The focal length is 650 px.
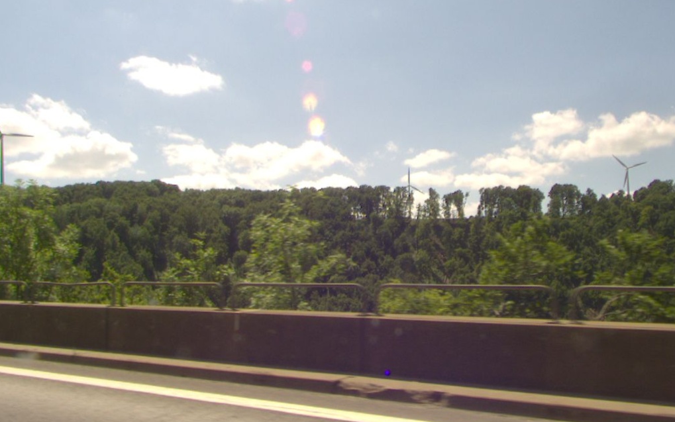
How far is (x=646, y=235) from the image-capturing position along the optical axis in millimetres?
14101

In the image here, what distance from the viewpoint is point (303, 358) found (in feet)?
28.5

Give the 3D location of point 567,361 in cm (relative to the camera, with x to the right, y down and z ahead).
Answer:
(245, 154, 679)

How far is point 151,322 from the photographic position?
34.0 ft

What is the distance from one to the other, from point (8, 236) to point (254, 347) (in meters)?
17.6

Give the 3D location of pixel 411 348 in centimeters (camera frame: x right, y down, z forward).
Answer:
(91, 161, 781)

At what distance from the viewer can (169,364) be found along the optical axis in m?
9.17

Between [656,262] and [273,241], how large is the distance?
8.50 m

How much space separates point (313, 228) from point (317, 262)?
2.57 feet

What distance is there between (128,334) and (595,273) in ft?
32.8

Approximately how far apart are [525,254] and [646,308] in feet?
9.54

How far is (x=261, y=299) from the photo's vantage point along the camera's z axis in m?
16.1

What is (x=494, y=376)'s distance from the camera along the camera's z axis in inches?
284

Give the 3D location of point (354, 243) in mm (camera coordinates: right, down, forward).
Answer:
(392, 732, 15077)

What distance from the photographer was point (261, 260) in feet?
48.5

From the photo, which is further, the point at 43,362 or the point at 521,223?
the point at 521,223

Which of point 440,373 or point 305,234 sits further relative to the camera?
point 305,234

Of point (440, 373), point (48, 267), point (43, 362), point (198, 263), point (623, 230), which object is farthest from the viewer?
point (48, 267)

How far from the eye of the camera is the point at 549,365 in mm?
6890

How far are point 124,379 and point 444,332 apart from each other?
4409mm

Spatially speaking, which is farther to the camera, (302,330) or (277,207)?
(277,207)

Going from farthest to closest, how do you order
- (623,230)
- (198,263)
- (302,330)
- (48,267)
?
(48,267) > (198,263) > (623,230) > (302,330)

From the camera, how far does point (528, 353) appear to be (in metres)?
7.01
